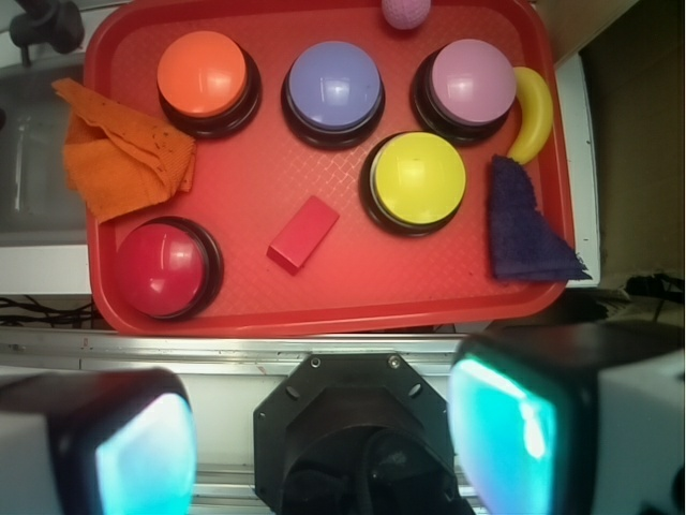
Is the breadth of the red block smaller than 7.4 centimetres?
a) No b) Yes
b) Yes
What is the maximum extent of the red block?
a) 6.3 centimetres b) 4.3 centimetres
a) 6.3 centimetres
